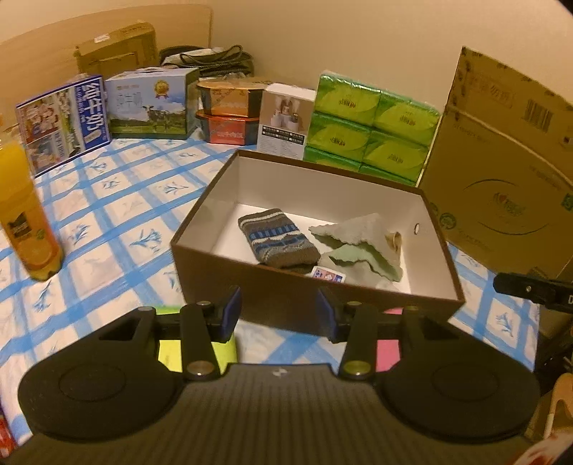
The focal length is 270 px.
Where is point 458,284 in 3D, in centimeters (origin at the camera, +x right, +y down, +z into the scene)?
(21.9, 7.2, 26.9)

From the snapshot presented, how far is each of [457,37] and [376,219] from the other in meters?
0.87

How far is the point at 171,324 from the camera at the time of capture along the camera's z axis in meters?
0.09

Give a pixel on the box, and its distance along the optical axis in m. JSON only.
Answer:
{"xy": [443, 258], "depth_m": 0.318}

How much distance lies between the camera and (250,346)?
1.005 feet

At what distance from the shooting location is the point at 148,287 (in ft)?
1.15

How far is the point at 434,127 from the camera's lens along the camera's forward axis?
0.45 meters

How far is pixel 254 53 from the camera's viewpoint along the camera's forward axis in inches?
50.30

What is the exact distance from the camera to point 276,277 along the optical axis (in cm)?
25.7

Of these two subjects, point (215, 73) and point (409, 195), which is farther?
point (215, 73)

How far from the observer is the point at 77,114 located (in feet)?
1.79

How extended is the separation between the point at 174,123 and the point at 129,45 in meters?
0.77

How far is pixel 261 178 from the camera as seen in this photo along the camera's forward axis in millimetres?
474

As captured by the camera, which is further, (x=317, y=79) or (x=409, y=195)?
(x=317, y=79)

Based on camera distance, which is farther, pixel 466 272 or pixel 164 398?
pixel 466 272

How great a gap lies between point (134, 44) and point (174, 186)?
103.8cm

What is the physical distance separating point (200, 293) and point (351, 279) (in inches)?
8.40

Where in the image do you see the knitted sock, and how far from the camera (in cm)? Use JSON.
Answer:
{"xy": [278, 239], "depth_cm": 42.9}

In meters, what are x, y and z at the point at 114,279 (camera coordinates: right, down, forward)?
(-0.253, 0.080, 0.346)
